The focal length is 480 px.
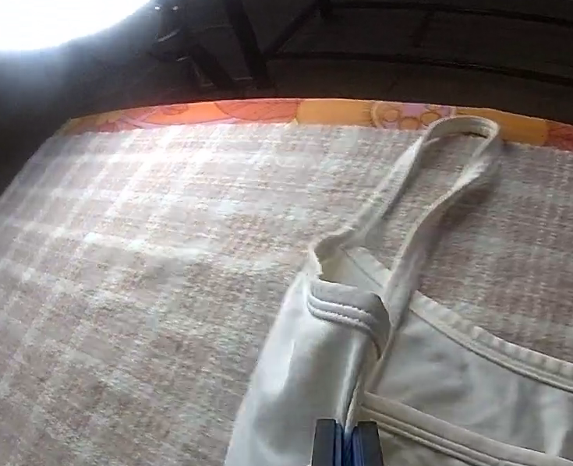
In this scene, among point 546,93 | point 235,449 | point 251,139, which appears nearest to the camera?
point 235,449

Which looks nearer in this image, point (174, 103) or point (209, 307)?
point (209, 307)

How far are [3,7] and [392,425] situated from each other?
34.1cm

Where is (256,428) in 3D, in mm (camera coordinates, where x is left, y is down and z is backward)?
(13, 73, -172)

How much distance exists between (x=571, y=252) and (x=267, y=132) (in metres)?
0.195

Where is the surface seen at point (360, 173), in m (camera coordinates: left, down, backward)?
(-0.039, -0.032, -0.253)

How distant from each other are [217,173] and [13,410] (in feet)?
0.617

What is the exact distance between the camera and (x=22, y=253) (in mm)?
327

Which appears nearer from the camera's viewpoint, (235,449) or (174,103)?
(235,449)

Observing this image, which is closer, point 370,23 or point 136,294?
point 136,294

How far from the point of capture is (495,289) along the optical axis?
186 millimetres

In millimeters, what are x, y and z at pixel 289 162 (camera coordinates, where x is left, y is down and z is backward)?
(-1, -41, -277)

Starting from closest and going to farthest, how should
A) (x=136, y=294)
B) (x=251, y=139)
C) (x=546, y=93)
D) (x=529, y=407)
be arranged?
(x=529, y=407) < (x=136, y=294) < (x=251, y=139) < (x=546, y=93)

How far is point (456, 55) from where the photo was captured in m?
0.793

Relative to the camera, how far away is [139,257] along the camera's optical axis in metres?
0.269

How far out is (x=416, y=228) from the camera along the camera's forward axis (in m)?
0.212

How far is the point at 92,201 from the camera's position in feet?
1.077

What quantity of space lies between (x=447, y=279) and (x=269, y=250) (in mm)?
88

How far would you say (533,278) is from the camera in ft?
0.601

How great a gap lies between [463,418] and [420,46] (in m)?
0.820

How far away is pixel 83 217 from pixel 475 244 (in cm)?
25.6

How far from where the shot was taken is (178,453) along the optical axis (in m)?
0.186

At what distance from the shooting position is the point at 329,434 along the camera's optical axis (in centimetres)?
12.0
